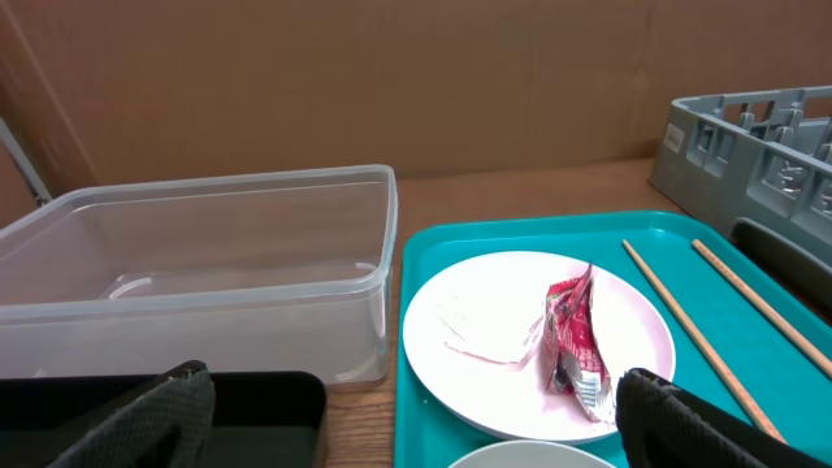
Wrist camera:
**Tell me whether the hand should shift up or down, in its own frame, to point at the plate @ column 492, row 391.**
down

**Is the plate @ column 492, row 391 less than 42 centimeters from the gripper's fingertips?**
yes

